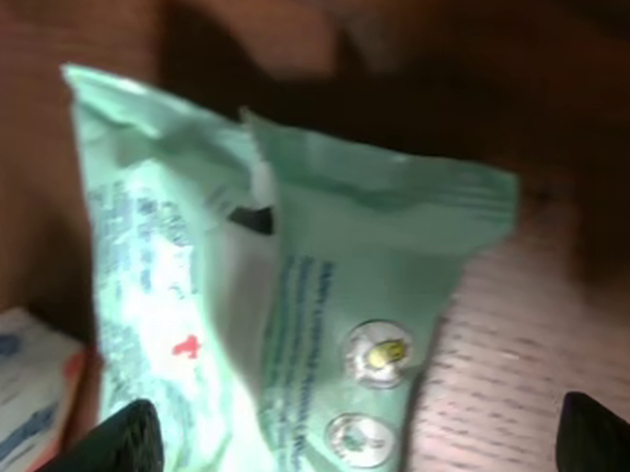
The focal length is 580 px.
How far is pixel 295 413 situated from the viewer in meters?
0.10

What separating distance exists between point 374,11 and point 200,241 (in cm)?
5.6

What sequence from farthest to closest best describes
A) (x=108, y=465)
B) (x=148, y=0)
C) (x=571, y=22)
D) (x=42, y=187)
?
(x=42, y=187) > (x=148, y=0) > (x=571, y=22) > (x=108, y=465)

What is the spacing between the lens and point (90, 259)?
152 mm

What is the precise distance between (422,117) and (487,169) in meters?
0.03

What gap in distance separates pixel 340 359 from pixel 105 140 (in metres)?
0.06

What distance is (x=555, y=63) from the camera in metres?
0.10

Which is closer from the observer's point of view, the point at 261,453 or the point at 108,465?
the point at 108,465

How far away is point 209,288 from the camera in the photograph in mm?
106

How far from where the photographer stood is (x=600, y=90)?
0.10 meters

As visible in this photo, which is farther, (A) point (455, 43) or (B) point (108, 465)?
(A) point (455, 43)

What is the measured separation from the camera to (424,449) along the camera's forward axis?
5.32 inches

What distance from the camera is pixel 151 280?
4.46 inches

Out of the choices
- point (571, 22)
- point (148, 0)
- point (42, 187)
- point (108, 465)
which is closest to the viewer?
point (108, 465)

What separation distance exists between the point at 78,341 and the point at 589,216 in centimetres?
13.1

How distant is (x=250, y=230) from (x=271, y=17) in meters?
0.05

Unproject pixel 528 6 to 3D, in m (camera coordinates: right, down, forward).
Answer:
(0.039, -0.042, 0.104)

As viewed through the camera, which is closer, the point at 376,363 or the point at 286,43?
the point at 376,363

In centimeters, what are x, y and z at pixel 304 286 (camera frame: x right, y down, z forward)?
(-0.2, 0.8, 9.5)

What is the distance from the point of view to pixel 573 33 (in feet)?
0.34

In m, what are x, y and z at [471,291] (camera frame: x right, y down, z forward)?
(0.033, 0.012, 0.122)

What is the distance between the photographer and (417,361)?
98 millimetres

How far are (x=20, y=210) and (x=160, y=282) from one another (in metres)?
0.07
